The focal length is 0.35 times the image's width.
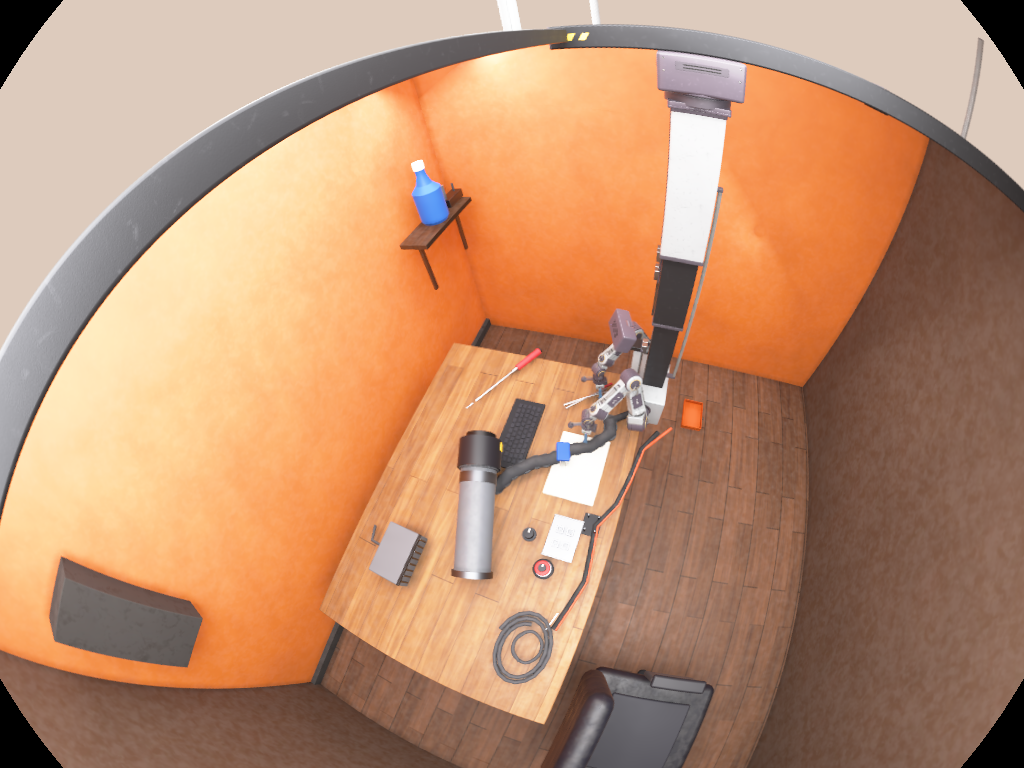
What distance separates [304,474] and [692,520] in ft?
8.024

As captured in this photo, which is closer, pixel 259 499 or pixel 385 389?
pixel 259 499

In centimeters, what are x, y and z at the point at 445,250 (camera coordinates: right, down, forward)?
(-49.8, -100.0, 250.9)

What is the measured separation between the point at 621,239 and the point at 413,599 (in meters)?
2.465

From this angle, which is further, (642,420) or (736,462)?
(736,462)

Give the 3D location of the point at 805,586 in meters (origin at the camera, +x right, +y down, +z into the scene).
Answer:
(2.005, 1.383, 1.559)

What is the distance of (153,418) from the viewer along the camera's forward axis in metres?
0.841

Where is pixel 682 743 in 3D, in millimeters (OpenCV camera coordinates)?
(881, 1858, 1002)

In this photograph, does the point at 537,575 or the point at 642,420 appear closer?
the point at 537,575

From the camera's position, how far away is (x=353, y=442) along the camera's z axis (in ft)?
6.602

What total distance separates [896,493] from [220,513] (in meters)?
3.308

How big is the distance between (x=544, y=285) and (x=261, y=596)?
292.9 centimetres

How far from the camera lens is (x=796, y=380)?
2446 mm

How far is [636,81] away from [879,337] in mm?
2086

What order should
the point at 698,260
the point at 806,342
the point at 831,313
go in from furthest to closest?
the point at 806,342, the point at 831,313, the point at 698,260

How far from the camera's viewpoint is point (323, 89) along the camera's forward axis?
18.3 centimetres

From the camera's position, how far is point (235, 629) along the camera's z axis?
45.85 inches

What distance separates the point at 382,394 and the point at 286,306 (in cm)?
94.2

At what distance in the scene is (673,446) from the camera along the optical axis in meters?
2.444

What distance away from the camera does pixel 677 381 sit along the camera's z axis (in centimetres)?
275.0

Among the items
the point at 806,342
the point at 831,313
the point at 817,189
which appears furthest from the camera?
the point at 806,342

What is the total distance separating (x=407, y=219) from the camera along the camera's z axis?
202.5cm

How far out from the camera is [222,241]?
991 mm
